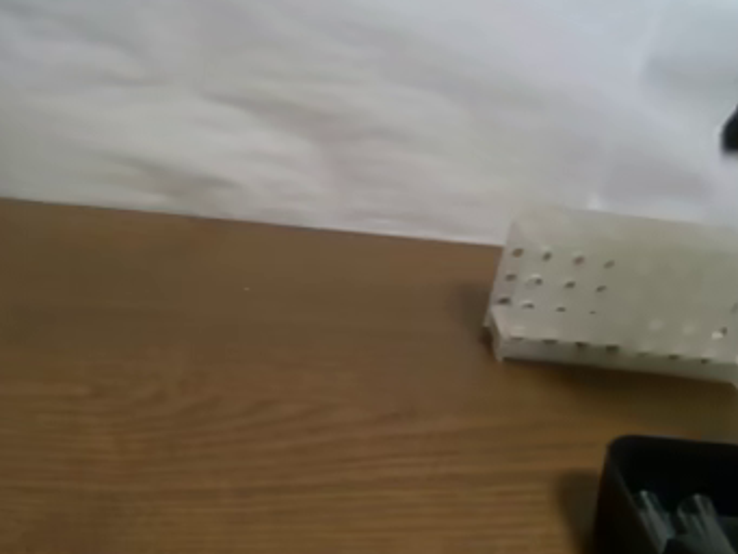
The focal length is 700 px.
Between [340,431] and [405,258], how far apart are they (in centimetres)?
24.5

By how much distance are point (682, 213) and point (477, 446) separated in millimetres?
383

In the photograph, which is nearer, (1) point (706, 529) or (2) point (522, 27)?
(1) point (706, 529)

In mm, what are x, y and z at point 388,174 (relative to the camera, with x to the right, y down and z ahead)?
(16, -89, 624)

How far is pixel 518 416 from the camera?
427mm

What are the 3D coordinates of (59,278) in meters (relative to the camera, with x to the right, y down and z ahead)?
(-0.222, 0.001, 0.485)

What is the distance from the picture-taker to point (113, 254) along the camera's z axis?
53.2 cm

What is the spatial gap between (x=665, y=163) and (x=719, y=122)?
5.2cm

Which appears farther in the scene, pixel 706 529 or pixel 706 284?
pixel 706 284

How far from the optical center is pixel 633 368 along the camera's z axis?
50.1 cm

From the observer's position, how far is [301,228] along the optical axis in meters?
0.629

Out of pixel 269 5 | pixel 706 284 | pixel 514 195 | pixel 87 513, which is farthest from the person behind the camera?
pixel 514 195

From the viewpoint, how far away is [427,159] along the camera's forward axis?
2.038 feet

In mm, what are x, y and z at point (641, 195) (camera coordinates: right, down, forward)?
(243, -72, 655)

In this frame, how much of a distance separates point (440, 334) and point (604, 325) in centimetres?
11.0

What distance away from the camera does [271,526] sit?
0.317 metres

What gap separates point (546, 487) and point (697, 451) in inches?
2.97

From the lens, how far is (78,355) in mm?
408

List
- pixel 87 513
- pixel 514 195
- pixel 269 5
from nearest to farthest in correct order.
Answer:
pixel 87 513 → pixel 269 5 → pixel 514 195

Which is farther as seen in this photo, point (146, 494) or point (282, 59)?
point (282, 59)

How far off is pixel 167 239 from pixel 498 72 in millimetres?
303

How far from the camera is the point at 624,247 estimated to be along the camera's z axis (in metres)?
0.464

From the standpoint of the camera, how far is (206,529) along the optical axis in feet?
1.012
